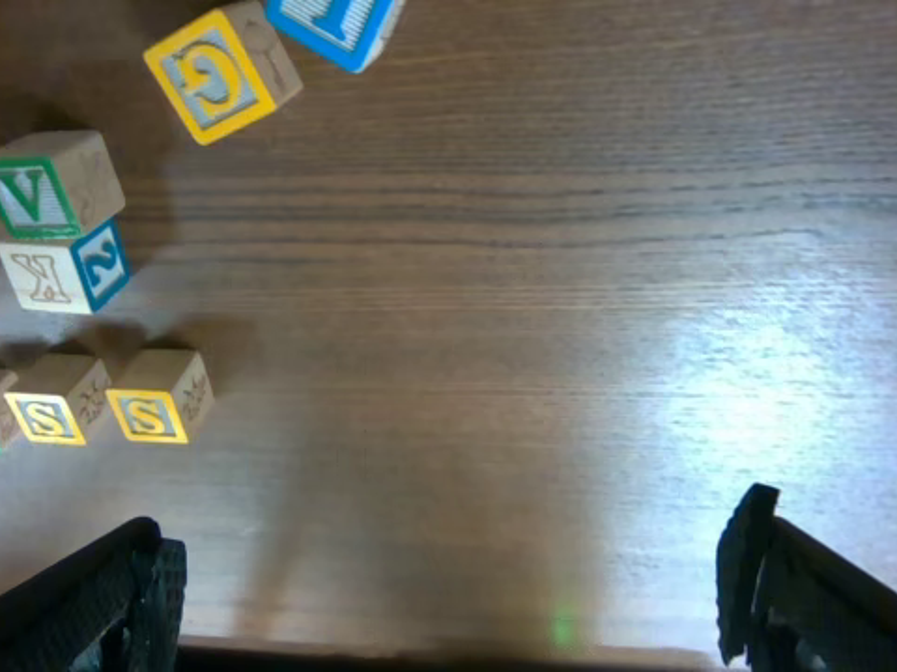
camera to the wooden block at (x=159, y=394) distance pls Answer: Around 260 millimeters
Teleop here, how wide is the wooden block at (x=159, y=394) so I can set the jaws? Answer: Around 45 millimeters
